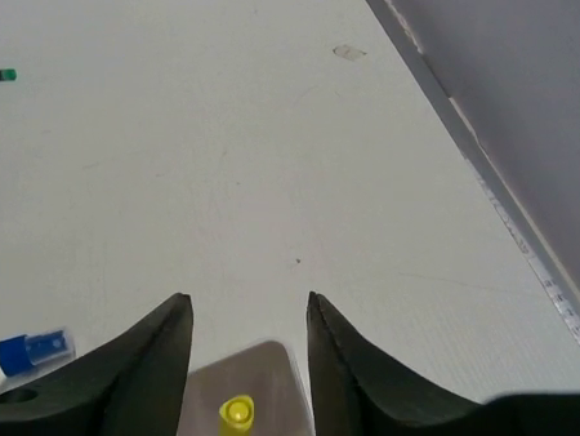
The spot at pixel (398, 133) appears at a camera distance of forty-six centimetres.
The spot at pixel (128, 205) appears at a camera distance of forty centimetres.
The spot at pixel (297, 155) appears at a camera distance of forty-four centimetres.
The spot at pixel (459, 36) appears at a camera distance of forty-eight centimetres.
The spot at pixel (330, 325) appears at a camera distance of eleven centimetres.
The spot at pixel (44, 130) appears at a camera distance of forty-five centimetres.
